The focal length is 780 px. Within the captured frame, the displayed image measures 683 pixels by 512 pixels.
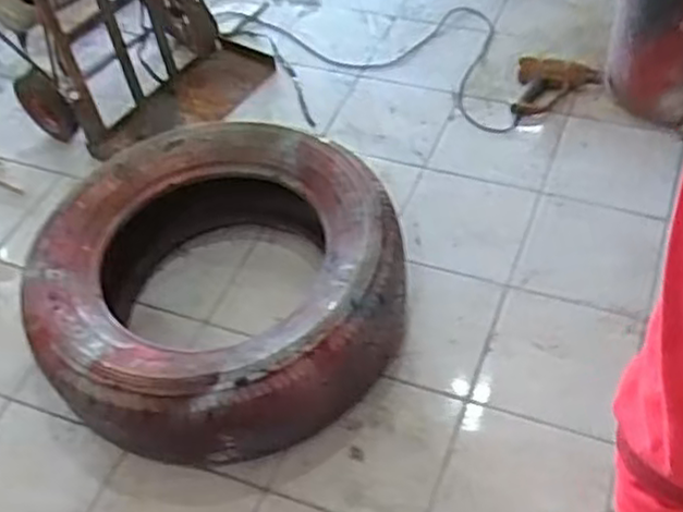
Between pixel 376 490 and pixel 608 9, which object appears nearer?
pixel 376 490

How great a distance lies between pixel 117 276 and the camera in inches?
68.61

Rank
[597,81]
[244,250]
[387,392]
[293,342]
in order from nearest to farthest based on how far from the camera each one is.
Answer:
[293,342] < [387,392] < [244,250] < [597,81]

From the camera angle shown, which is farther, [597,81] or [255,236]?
[597,81]

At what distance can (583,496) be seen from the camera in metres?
1.375

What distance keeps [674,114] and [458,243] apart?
66.5cm

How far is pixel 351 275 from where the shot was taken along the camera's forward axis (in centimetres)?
141.6

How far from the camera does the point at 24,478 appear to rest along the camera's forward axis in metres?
1.497

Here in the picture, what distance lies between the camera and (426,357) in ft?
5.186

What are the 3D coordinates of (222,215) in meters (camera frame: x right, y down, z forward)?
(-0.260, -0.090, 1.743)

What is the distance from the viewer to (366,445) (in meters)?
1.471

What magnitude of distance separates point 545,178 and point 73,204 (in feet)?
3.488

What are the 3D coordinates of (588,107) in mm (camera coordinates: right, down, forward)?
(652, -392, 2034)

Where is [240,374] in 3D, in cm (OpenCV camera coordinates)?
(-16.7, 19.5, 130.8)

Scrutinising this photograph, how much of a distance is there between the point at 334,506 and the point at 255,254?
59.7 cm

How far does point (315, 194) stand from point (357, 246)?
0.595 ft

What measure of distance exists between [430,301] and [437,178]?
1.217 feet

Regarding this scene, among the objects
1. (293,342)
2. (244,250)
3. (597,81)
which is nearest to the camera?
(293,342)

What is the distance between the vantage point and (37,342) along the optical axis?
142.6 centimetres

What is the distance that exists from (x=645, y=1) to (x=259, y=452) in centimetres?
126.9

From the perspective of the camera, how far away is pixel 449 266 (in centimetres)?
172.5

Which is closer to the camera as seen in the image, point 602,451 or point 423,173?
point 602,451

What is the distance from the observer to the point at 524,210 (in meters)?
1.781
